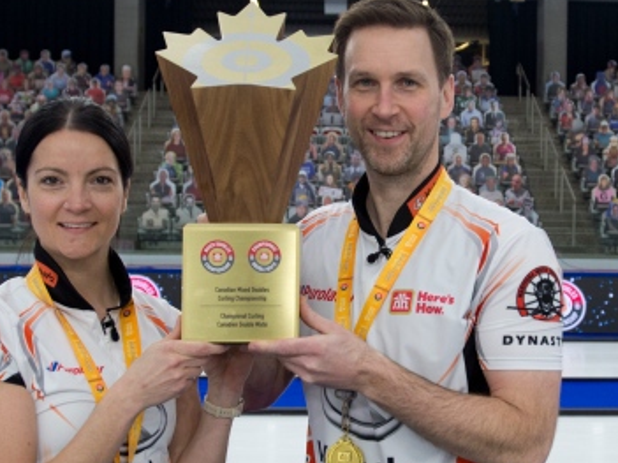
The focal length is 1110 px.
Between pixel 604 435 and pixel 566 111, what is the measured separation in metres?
14.0

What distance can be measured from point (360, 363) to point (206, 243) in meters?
0.35

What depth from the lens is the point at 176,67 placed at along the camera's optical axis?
2034mm

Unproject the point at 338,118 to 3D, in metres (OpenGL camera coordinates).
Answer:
(0.38, 1.44, -14.27)

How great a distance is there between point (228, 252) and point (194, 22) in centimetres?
2361

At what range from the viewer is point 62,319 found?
2.14 meters

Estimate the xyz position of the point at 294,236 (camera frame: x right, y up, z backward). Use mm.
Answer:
(-25, -10, -1999)

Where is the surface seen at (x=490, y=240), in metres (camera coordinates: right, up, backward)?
(0.37, -0.02, -2.30)

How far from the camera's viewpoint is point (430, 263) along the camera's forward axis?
229 centimetres

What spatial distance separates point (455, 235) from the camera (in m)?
2.32

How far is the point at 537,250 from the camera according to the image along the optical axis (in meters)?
2.28

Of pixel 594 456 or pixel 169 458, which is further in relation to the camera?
pixel 594 456

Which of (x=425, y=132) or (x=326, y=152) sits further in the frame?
(x=326, y=152)

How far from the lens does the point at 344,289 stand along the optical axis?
7.56 feet

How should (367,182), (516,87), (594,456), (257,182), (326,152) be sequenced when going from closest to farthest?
(257,182), (367,182), (594,456), (326,152), (516,87)

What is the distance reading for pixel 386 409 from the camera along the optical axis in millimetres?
2075

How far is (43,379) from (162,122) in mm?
13805

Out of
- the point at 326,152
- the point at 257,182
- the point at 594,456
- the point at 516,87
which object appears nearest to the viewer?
the point at 257,182

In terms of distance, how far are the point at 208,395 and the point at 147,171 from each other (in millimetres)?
12479

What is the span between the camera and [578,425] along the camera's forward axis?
23.6ft

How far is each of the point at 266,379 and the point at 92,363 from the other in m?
0.41

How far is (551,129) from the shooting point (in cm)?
2031

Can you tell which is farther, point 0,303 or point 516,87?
point 516,87
